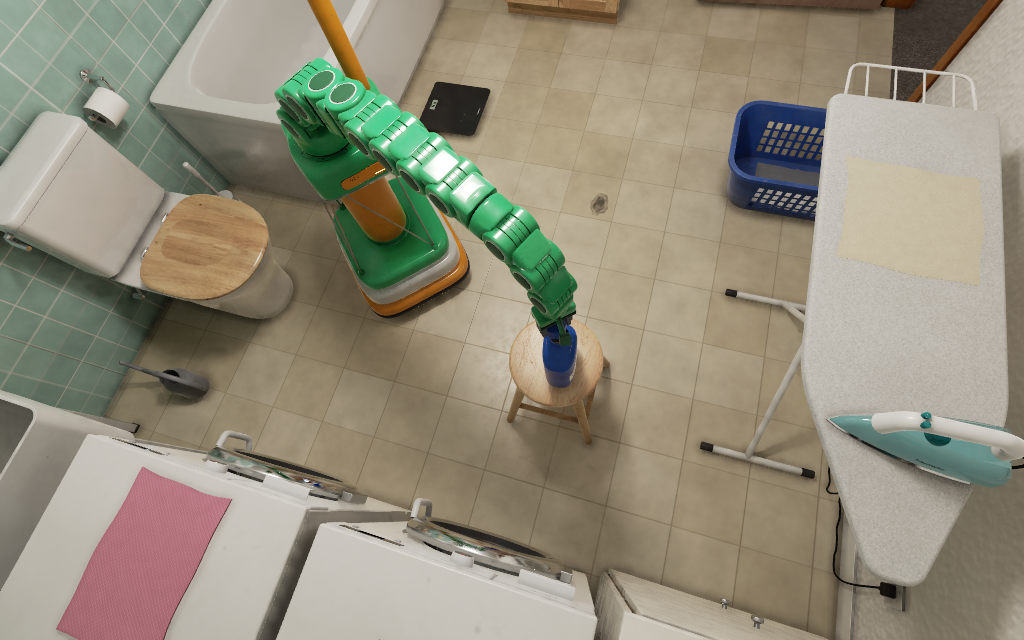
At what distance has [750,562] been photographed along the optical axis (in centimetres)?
171.4

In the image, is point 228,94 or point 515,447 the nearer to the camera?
point 515,447

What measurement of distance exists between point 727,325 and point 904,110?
0.93m

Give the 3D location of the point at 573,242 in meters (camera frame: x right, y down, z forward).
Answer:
(0.267, -0.337, 2.218)

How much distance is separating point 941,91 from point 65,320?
3.27 meters

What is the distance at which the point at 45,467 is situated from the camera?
1.29m

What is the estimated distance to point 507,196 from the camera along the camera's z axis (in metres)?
2.34

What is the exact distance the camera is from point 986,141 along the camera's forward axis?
120.4 cm

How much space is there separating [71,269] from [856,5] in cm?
362.6

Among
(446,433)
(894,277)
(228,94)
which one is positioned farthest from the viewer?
(228,94)

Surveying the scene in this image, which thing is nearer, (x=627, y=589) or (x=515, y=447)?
(x=627, y=589)

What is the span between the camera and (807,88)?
2375mm

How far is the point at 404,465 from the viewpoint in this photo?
6.407ft

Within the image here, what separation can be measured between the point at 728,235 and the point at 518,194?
928mm

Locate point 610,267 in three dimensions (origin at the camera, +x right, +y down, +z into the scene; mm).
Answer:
(416, -222, 2157)

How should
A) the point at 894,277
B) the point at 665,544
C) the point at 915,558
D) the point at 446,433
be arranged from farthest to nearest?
the point at 446,433 > the point at 665,544 > the point at 894,277 > the point at 915,558

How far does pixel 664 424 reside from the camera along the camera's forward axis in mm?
1904

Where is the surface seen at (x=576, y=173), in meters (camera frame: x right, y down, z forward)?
(0.296, -0.673, 2.344)

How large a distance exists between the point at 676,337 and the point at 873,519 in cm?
110.9

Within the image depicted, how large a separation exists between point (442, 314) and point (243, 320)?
0.90 meters

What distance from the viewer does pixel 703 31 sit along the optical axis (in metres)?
2.57

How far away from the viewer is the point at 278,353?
2.18 meters

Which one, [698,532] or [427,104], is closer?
[698,532]
